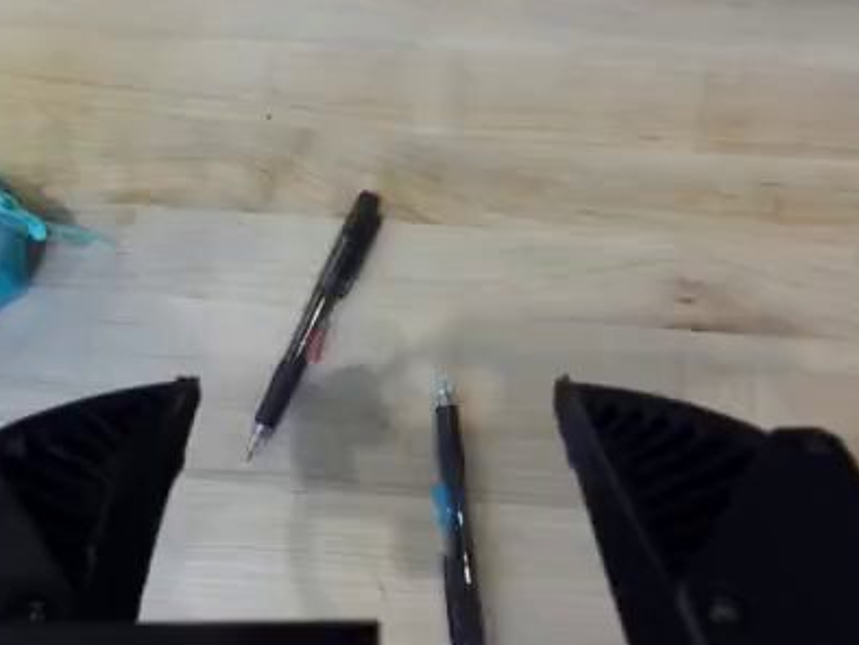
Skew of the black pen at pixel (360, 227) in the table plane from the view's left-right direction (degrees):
64
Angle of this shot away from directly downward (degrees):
5
